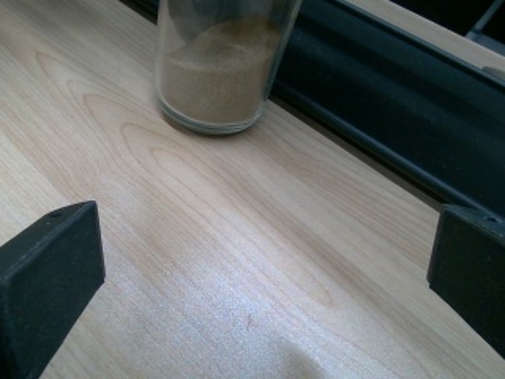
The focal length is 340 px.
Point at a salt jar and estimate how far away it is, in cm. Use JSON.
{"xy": [221, 35], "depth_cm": 13.9}
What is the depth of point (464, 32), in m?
1.639
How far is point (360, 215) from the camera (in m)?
0.168
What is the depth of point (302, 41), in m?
0.269
